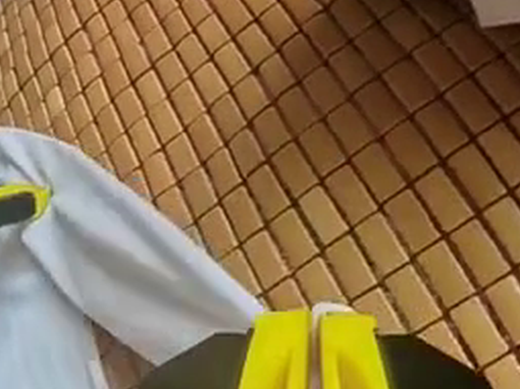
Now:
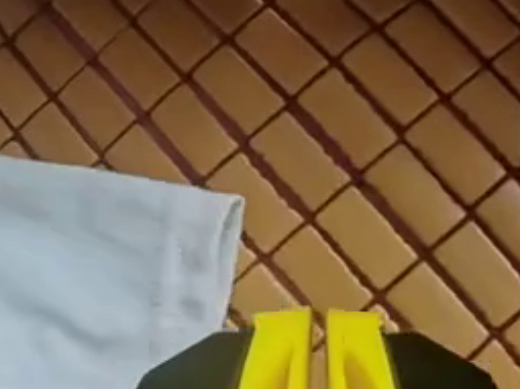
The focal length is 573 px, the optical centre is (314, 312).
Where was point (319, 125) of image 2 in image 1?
out of view
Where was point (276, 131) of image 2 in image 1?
out of view
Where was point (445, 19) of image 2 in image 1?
out of view
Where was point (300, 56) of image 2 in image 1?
out of view
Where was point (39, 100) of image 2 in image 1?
out of view
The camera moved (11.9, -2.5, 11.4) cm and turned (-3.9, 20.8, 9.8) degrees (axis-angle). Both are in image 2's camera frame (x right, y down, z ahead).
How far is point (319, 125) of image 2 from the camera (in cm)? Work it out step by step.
Match in image 1: out of view, so can't triangulate
Estimated depth ≈ 22.8 cm
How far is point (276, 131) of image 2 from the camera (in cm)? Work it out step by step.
Match in image 1: out of view, so can't triangulate
Estimated depth ≈ 22.9 cm
